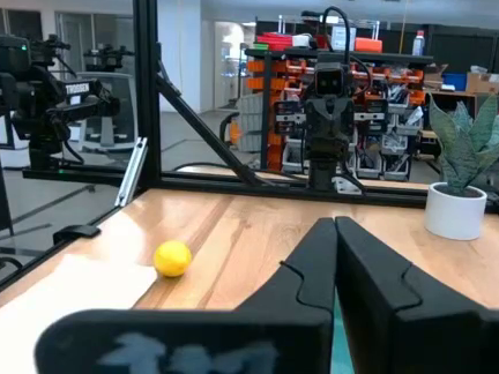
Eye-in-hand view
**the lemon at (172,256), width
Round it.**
approx. 0.04 m

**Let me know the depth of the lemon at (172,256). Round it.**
approx. 0.45 m

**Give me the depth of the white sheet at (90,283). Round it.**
approx. 0.42 m

